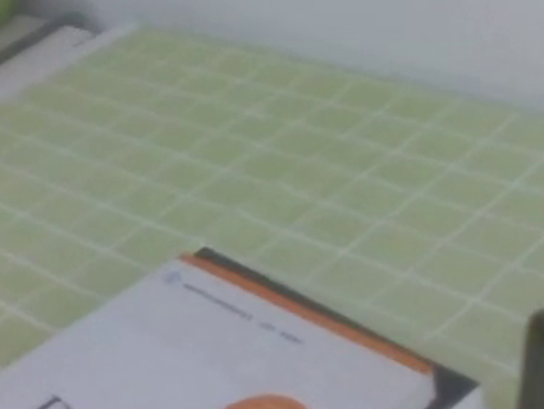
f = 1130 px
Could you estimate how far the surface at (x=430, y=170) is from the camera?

Approx. 802 mm

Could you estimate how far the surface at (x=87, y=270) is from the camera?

Approx. 751 mm

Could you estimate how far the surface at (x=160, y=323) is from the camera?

Approx. 627 mm

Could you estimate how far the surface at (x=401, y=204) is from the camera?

Approx. 767 mm

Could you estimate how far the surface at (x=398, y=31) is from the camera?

Approx. 912 mm

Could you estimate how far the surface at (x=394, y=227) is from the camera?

Approx. 745 mm

